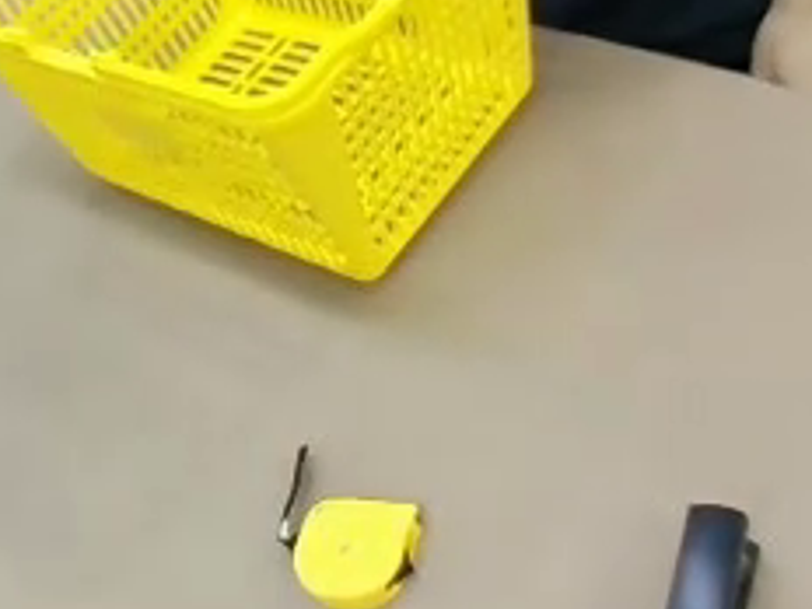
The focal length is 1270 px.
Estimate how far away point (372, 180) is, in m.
0.704
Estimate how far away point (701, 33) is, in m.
0.975
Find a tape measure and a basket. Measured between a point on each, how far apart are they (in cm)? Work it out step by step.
Tape measure: pixel (351, 547), depth ≈ 63.6 cm
Basket: pixel (246, 22), depth ≈ 97.7 cm
Difference in the image plane ≈ 34.4 cm
Depth difference = 97.7 − 63.6 = 34.1 cm
Total distance = √(difference in the image plane² + depth difference²) = √(34.4² + 34.1²) = 48.4 cm
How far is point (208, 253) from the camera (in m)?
0.846
